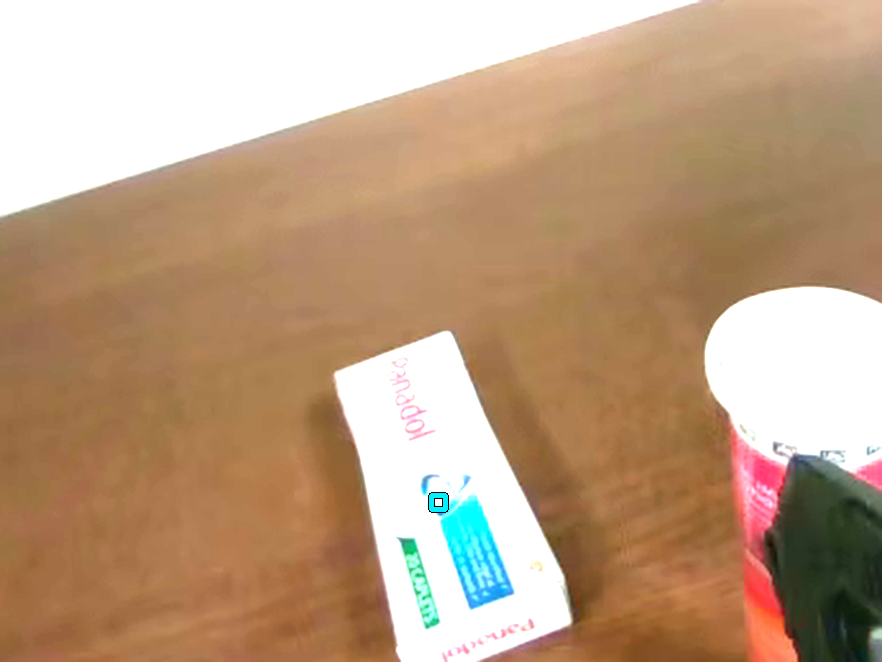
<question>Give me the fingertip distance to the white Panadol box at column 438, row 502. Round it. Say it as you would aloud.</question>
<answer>Nineteen centimetres.</answer>
